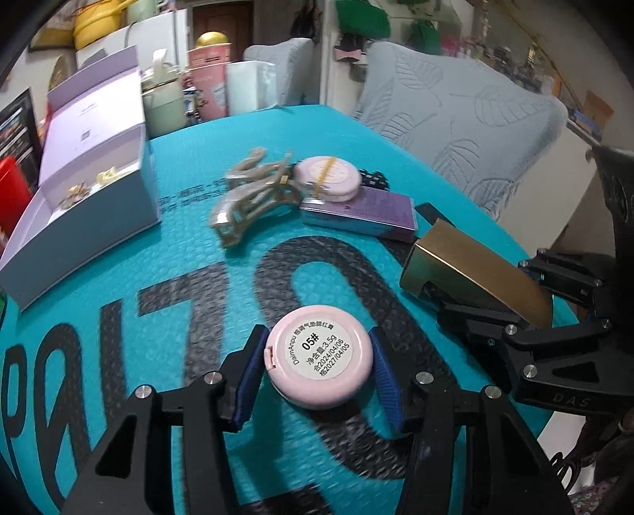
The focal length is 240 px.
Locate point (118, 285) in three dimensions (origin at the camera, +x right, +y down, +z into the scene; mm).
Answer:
(-154, 14, 143)

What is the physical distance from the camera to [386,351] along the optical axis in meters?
0.095

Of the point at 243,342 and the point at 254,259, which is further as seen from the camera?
the point at 254,259

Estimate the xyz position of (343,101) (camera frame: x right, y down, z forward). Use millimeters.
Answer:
(240, -1446, 1747)

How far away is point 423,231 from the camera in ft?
0.639

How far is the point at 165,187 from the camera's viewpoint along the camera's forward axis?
0.754 ft

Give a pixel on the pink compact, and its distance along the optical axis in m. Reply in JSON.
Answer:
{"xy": [319, 363], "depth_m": 0.096}

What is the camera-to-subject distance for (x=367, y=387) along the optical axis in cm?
11.3

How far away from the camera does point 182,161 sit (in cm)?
27.0

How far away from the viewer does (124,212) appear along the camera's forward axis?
0.525 feet

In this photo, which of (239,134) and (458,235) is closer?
(458,235)

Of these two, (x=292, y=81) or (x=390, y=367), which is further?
(x=292, y=81)

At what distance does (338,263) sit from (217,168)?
194 mm

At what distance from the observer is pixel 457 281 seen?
0.116m

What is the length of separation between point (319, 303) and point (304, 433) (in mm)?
76

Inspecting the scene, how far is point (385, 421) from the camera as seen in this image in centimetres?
10.1

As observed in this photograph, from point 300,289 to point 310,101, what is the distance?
7.929ft

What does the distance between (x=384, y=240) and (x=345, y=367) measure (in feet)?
0.381
